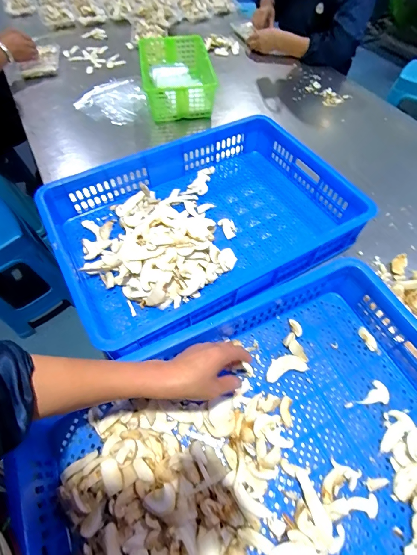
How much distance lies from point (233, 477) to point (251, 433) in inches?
2.46

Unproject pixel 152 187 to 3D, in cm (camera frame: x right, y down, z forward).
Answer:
(-14.2, -23.0, 74.9)

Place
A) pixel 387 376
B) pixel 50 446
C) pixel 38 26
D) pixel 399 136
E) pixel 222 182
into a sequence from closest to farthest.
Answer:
pixel 50 446 < pixel 387 376 < pixel 222 182 < pixel 399 136 < pixel 38 26

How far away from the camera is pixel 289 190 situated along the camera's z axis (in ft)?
2.500

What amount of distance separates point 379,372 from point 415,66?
6.442 ft

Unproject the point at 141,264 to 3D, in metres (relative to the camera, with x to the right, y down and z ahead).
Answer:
(-0.130, -0.025, 0.571)

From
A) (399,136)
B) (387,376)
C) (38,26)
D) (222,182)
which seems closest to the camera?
(387,376)

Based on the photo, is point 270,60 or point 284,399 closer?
point 284,399

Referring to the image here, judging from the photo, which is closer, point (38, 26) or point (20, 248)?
point (20, 248)

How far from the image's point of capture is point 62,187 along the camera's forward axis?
0.621 m

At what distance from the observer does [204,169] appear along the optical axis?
2.568 feet

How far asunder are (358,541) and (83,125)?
3.738 feet

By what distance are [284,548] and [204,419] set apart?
0.604 feet

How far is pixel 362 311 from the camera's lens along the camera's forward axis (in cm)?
54.0

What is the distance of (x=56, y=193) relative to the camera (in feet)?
2.049

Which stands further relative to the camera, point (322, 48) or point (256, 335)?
point (322, 48)

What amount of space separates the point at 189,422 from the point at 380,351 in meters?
0.350

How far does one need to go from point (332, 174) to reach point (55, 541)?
2.599 ft

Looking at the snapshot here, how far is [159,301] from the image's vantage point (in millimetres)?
558

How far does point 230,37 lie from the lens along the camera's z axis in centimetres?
121.9

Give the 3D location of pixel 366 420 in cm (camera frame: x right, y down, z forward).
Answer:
(25.2, 23.0, 47.2)

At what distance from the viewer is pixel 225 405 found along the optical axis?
1.525 ft

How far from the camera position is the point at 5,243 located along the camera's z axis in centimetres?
99.1
